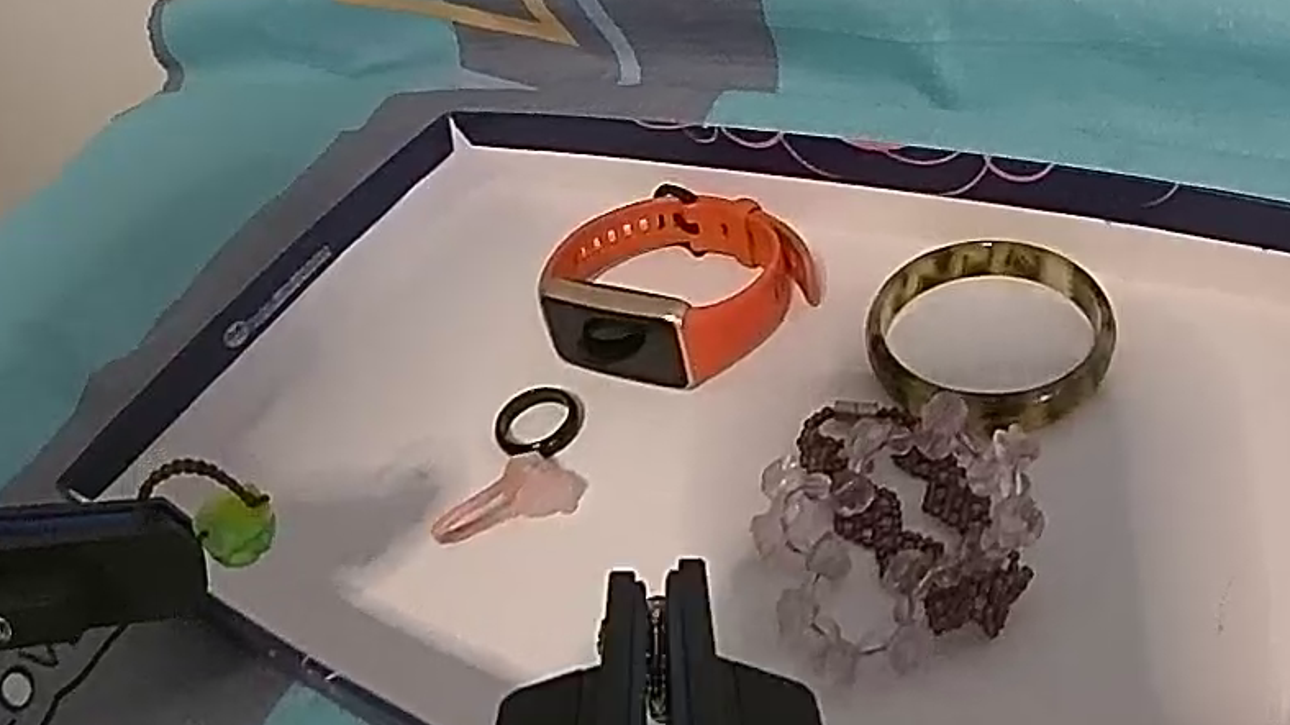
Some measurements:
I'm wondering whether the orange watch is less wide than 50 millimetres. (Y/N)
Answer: N.
